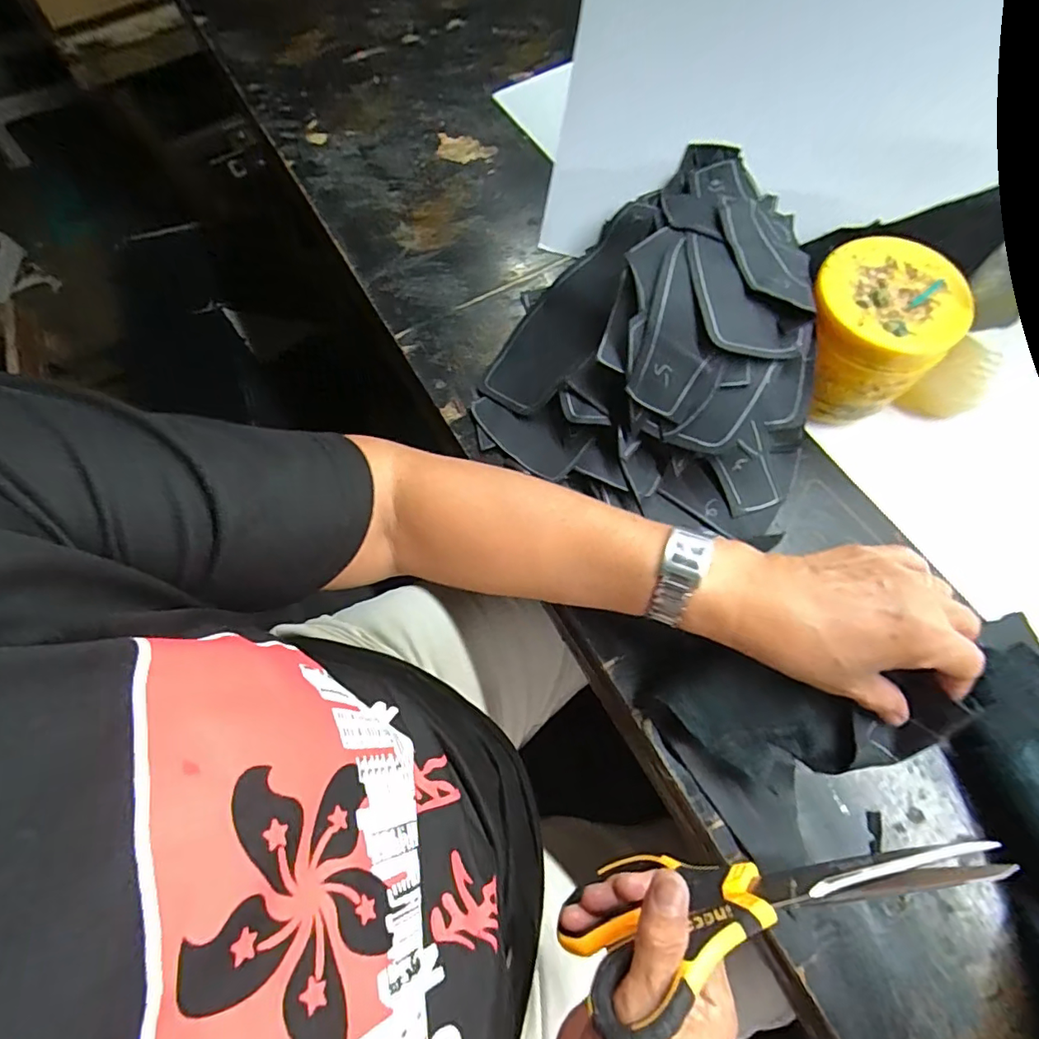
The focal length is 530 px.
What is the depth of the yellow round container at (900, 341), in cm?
36.4
